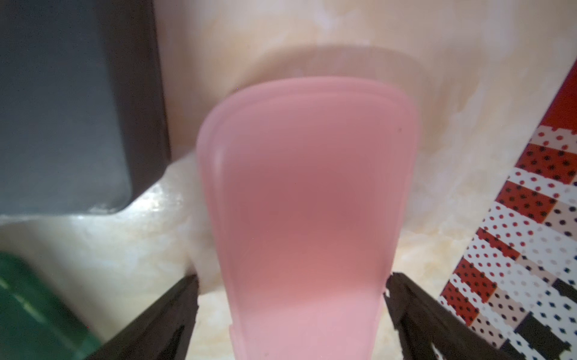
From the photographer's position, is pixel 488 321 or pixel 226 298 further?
pixel 488 321

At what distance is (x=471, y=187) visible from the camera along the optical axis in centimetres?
11.0

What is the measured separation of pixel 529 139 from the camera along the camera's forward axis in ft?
0.345

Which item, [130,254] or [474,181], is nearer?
[130,254]

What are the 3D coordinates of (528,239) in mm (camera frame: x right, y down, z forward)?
(187, 46, 158)

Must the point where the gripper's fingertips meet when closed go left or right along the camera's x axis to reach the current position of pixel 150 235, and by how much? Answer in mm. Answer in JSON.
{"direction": "left", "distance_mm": 59}

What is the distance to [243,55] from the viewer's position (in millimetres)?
67

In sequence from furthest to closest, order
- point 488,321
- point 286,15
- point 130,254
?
1. point 488,321
2. point 130,254
3. point 286,15

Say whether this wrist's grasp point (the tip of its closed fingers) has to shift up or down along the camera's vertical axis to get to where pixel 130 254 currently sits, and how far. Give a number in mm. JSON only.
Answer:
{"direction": "up", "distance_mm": 20}

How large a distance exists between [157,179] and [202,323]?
8.7cm

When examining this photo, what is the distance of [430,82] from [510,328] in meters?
0.212

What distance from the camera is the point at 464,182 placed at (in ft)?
0.354

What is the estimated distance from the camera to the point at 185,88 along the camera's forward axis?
6.7 cm

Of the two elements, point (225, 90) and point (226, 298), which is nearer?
point (225, 90)

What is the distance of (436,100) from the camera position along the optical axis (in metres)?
0.086

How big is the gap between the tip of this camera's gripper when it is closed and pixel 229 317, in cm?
4.4

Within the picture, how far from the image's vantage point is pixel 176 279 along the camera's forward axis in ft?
0.313

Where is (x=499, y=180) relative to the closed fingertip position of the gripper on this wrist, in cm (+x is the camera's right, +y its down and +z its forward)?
(11.6, -4.9, 1.7)

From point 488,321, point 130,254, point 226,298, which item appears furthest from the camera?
point 488,321

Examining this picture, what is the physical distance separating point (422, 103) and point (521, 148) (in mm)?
71

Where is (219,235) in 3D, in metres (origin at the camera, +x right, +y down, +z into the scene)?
(-0.030, 0.024, 0.087)

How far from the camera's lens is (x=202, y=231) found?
3.48 inches

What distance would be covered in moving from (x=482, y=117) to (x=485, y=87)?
0.042ft

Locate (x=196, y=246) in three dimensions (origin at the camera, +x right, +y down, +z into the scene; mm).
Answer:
(-42, 29, 91)

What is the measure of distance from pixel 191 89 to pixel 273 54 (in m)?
0.029

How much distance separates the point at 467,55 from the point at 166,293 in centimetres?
15.1

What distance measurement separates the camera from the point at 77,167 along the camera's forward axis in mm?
44
